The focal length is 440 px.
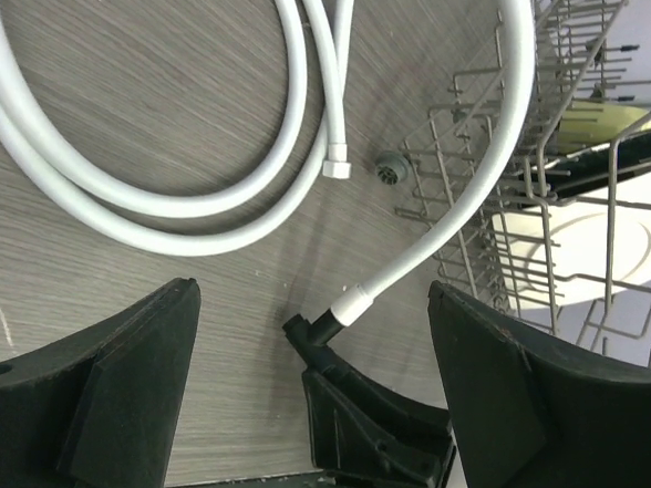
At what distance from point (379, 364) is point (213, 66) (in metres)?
0.36

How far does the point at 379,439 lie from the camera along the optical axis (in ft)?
1.06

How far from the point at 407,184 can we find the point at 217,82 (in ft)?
0.84

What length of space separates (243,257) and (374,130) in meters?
0.19

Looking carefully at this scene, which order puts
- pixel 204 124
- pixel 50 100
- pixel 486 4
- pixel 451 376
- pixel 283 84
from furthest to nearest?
pixel 486 4, pixel 283 84, pixel 204 124, pixel 50 100, pixel 451 376

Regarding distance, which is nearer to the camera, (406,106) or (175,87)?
(175,87)

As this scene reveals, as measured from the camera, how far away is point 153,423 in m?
0.11

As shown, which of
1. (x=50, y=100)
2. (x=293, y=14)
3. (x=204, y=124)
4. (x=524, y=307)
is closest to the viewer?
(x=50, y=100)

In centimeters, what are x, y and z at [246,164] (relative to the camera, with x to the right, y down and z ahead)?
(-5.9, -6.0, 32.4)

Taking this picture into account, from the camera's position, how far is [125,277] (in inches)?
10.78

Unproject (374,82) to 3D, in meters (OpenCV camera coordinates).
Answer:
(0.047, -0.154, 0.413)

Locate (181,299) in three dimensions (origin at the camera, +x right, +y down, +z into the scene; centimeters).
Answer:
(-4.3, 1.6, 12.9)

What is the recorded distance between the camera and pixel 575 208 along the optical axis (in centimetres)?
52.4

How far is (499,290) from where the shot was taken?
24.35 inches

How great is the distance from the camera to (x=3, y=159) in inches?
8.55

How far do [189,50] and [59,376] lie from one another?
0.26 meters

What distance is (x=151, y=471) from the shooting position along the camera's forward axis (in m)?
0.11

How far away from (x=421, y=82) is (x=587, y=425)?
45.4 cm

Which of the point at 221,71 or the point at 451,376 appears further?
the point at 221,71

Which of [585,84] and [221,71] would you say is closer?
[221,71]

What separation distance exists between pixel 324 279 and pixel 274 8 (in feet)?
0.76

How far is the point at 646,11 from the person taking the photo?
0.63 metres

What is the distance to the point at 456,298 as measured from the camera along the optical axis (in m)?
0.13
